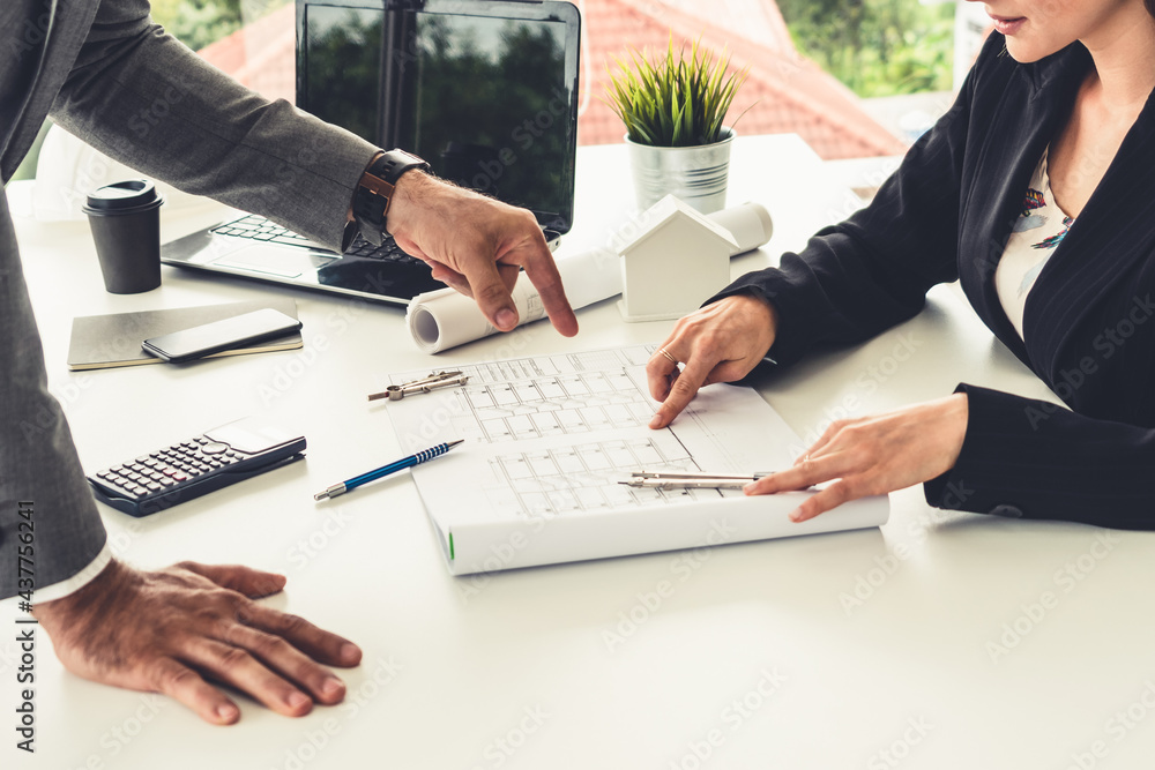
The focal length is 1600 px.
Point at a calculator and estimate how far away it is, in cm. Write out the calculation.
Location: (194, 466)
Endpoints: (97, 496), (303, 436)
Span in the image = √((303 - 97)² + (496 - 436)²) = 215 px
True span ≈ 18.5 cm
Distance = focal length · true span / span in the image = 1600 · 18.5 / 215 = 137.7 cm
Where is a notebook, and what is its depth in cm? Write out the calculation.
Location: (154, 323)
Endpoints: (68, 346), (295, 316)
Span in the image = √((295 - 68)² + (346 - 316)²) = 229 px
True span ≈ 23.4 cm
Distance = focal length · true span / span in the image = 1600 · 23.4 / 229 = 163.5 cm
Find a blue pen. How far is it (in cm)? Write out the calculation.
Location: (387, 470)
Endpoints: (313, 499), (463, 440)
Span in the image = √((463 - 313)² + (499 - 440)²) = 161 px
True span ≈ 13.8 cm
Distance = focal length · true span / span in the image = 1600 · 13.8 / 161 = 137.1 cm
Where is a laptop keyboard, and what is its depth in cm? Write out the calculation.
Location: (296, 239)
Endpoints: (213, 227), (420, 262)
Span in the image = √((420 - 213)² + (262 - 227)²) = 210 px
True span ≈ 24.7 cm
Distance = focal length · true span / span in the image = 1600 · 24.7 / 210 = 188.2 cm
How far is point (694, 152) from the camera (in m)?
1.866
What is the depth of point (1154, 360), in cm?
140.2
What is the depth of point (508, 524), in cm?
126.5
